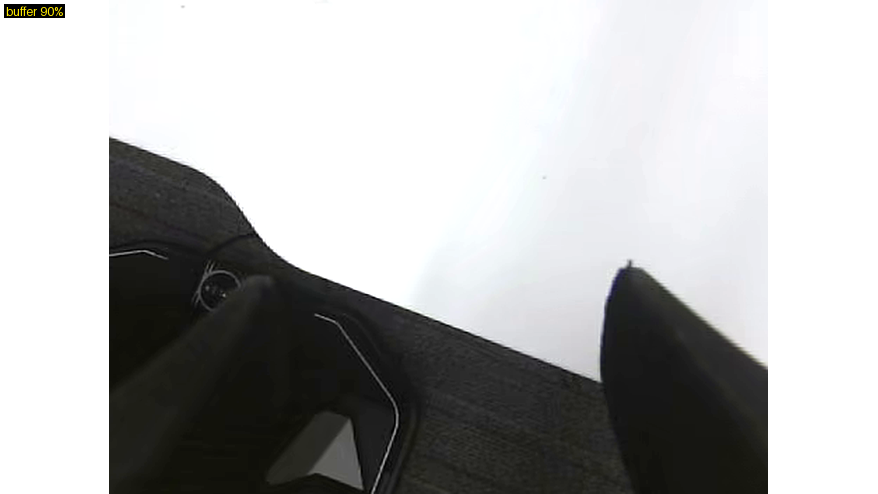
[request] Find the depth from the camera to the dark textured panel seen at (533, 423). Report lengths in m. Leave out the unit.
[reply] 1.079
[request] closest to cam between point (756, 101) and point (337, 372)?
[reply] point (756, 101)
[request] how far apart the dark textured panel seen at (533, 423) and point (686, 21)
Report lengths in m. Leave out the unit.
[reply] 0.869
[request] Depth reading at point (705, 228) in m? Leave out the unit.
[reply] 0.290
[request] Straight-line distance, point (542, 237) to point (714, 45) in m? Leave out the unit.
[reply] 0.112
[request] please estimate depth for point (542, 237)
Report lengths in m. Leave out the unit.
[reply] 0.291
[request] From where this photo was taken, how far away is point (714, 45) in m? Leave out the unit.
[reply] 0.291
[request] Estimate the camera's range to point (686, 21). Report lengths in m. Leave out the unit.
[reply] 0.291
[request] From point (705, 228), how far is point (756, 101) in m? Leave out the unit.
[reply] 0.060
